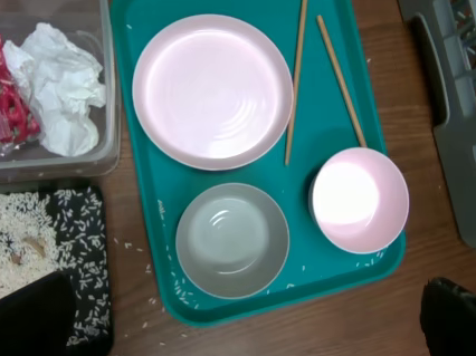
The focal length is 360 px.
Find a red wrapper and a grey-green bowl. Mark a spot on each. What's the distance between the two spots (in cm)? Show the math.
Red wrapper: at (11, 127), depth ≈ 36.8 cm
Grey-green bowl: at (232, 229), depth ≈ 42.1 cm
Difference across the image ≈ 25.1 cm
Depth difference = 42.1 - 36.8 = 5.3 cm
Straight-line distance = √(difference across the image² + depth difference²) = √(25.1² + 5.3²) = 25.7 cm
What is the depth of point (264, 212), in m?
0.42
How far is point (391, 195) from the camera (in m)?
0.44
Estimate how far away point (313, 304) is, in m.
0.44
